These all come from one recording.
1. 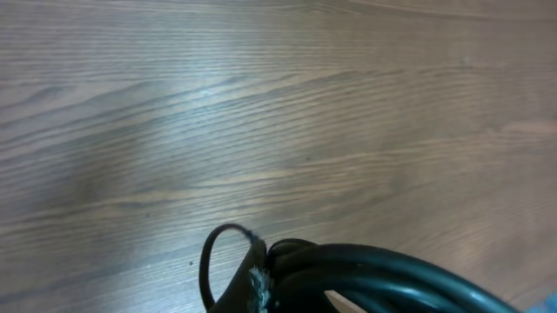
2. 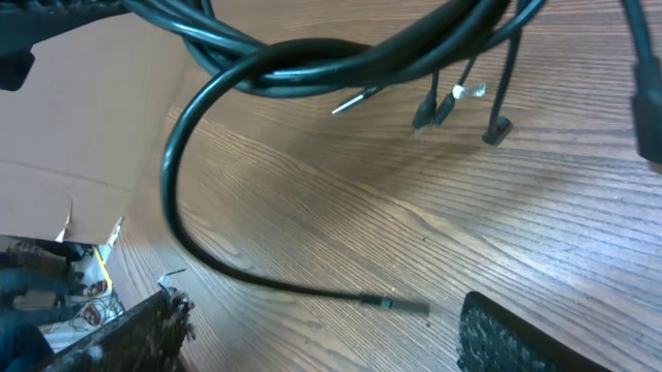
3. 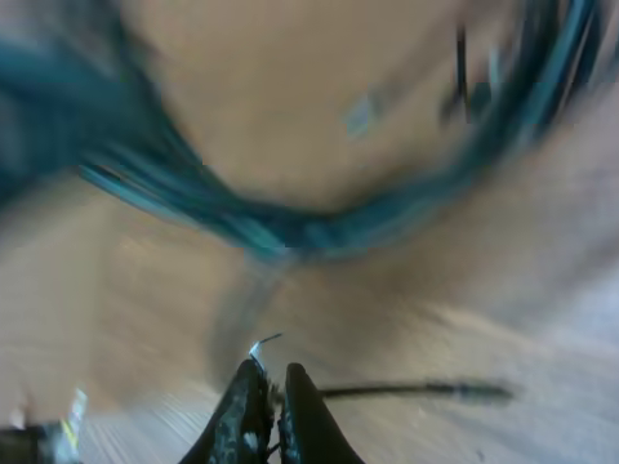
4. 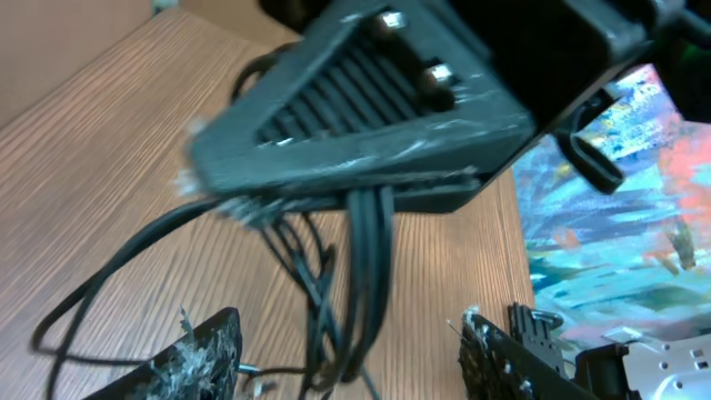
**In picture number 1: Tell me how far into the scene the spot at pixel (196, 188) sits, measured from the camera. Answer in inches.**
13.1 inches

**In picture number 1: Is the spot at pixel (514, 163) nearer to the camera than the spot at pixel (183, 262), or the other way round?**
the spot at pixel (183, 262)

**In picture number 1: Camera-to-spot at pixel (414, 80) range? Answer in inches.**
17.9 inches

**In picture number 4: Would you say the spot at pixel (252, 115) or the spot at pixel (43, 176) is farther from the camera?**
the spot at pixel (43, 176)

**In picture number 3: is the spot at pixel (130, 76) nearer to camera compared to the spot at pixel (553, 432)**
yes

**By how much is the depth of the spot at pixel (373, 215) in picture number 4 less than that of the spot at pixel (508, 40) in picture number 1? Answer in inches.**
17.7 inches

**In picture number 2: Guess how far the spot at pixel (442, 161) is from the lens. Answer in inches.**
13.3 inches

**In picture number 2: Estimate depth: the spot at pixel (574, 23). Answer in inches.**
11.6 inches

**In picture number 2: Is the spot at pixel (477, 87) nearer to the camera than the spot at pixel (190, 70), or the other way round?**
the spot at pixel (477, 87)

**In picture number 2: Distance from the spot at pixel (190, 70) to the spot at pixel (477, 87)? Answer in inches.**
26.7 inches

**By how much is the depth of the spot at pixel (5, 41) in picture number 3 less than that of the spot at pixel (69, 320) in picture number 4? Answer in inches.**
10.5 inches

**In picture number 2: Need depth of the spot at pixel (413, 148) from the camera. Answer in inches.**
14.4 inches

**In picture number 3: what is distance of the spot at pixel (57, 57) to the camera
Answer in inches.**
3.7 inches

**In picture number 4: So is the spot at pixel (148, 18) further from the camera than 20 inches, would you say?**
yes

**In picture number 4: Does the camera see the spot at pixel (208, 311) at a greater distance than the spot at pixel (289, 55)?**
yes

